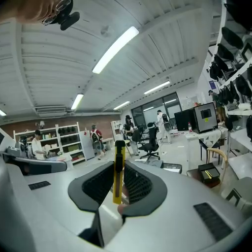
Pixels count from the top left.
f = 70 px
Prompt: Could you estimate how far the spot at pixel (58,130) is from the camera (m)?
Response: Estimated at 2.47 m.

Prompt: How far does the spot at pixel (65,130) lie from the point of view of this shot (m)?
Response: It's 2.73 m away.

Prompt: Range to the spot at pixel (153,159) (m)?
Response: Close to 2.12 m.

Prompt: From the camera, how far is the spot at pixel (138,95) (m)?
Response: I'd estimate 4.26 m.

